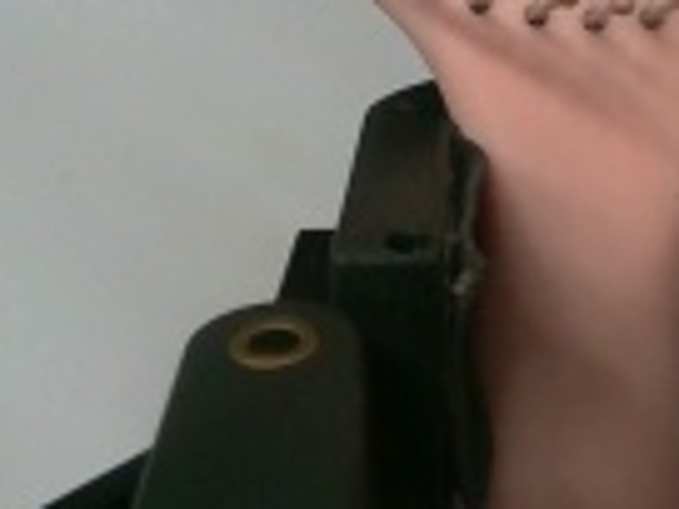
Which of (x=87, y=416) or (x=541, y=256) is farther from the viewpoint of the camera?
(x=87, y=416)

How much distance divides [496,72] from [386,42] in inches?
12.16

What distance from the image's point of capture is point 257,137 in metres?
0.361

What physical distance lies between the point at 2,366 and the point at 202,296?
0.056 m

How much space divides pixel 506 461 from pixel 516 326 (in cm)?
1.0

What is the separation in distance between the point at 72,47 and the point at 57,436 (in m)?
0.151

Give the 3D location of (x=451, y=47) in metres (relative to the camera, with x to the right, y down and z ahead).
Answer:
(0.009, -0.016, 0.082)

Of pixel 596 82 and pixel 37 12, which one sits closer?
pixel 596 82

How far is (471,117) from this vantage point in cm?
8.3

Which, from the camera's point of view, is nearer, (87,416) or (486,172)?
(486,172)

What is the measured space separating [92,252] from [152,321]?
0.108 ft

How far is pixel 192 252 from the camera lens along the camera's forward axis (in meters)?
0.336

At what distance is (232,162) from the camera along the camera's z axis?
0.356 m

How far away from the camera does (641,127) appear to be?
7.9 cm

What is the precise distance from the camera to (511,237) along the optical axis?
0.086m

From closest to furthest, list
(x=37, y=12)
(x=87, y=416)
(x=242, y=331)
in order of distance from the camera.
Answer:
(x=242, y=331) → (x=87, y=416) → (x=37, y=12)

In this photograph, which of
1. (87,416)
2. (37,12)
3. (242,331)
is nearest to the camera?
(242,331)

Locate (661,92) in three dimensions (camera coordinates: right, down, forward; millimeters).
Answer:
(24, -12, 78)

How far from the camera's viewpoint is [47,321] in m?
0.326

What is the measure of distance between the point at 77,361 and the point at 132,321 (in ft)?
0.060

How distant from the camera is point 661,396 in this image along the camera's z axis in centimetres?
8.4

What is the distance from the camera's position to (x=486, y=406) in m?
0.085

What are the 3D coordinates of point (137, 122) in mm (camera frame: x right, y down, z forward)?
(-66, -45, 368)
